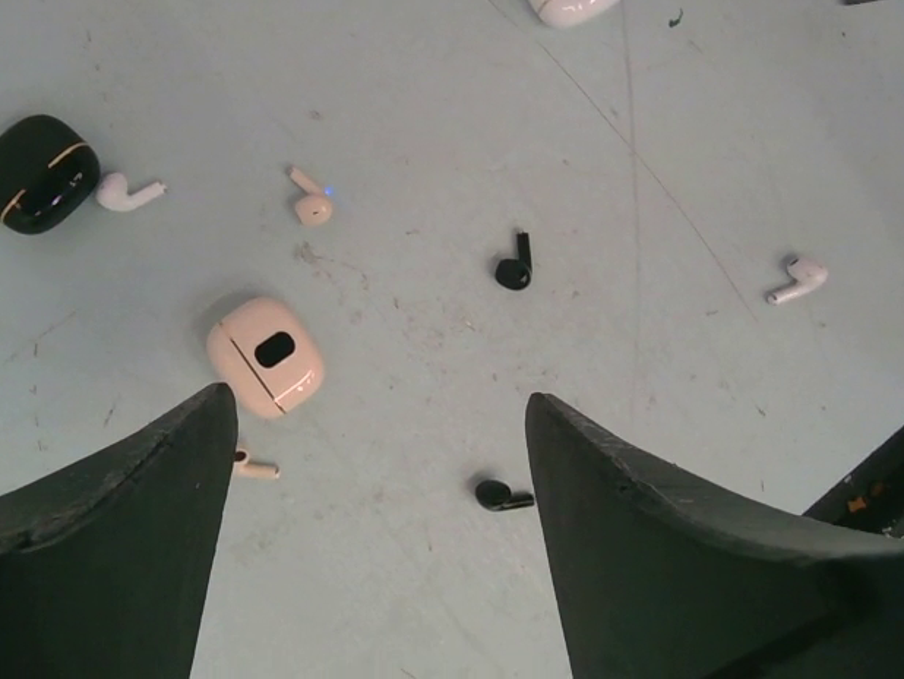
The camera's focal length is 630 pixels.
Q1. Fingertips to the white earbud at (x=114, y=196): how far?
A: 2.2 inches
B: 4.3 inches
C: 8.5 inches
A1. C: 8.5 inches

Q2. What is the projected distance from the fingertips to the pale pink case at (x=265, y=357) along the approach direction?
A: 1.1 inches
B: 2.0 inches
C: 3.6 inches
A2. C: 3.6 inches

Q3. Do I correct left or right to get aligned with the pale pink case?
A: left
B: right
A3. A: left

